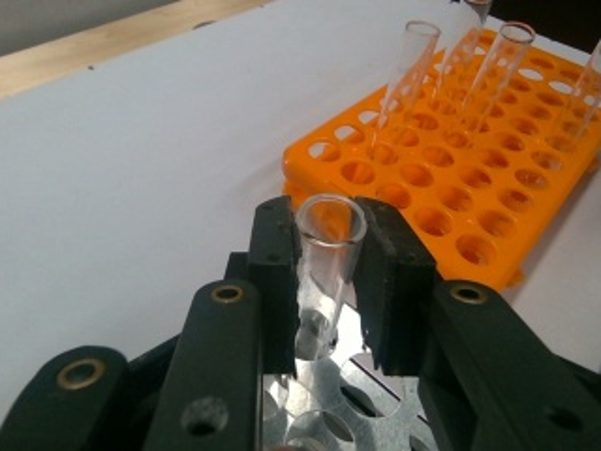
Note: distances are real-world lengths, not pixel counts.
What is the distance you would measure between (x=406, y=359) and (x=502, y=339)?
26mm

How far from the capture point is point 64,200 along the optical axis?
0.242 meters

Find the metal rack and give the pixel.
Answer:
(335, 399)

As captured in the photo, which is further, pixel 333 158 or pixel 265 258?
pixel 333 158

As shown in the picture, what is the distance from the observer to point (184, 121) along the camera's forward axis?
11.92 inches

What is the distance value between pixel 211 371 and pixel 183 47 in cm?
37.6

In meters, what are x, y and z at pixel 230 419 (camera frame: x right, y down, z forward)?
(-0.008, 0.023, 0.048)

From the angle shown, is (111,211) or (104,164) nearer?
(111,211)

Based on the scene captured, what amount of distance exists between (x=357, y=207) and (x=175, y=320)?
0.139 m

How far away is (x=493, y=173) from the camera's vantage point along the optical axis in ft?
0.726

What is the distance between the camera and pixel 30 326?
191 mm

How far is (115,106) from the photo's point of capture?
0.305 metres

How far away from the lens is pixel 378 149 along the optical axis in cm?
22.9

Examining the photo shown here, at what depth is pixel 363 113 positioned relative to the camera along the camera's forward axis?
25.2cm

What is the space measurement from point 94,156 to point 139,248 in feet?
0.290

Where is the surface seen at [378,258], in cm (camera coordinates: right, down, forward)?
(1.6, 0.7, 8.7)

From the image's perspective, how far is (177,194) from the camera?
255 mm

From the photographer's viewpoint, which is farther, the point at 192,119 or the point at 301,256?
the point at 192,119
